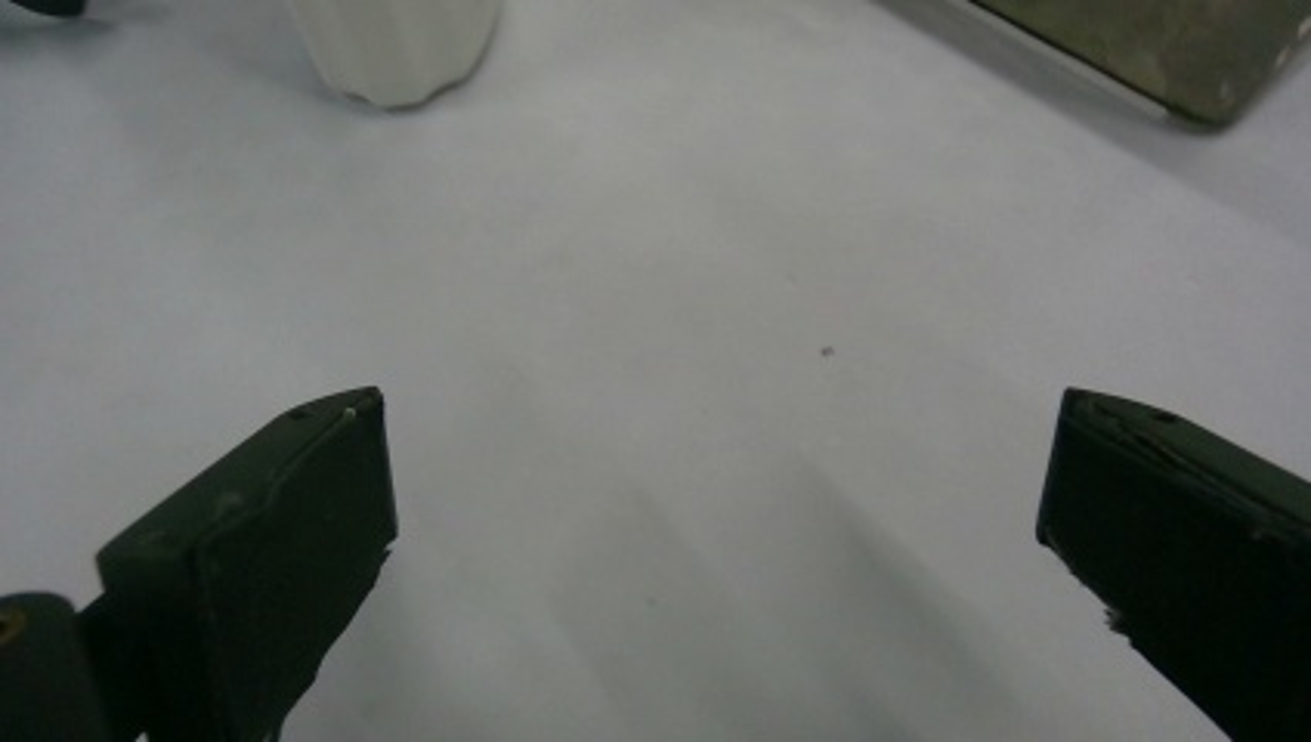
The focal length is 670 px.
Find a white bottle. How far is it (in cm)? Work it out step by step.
Pixel: (394, 47)
Edge pixels: (310, 54), (480, 54)
Size in the image = 480 - 310 = 170 px
True size: about 4.4 cm
Depth = focal length * true size / size in the image = 670 * 4.4 / 170 = 17.3 cm
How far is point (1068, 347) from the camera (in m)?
0.146
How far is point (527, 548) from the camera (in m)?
0.126
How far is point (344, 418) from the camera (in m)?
0.076
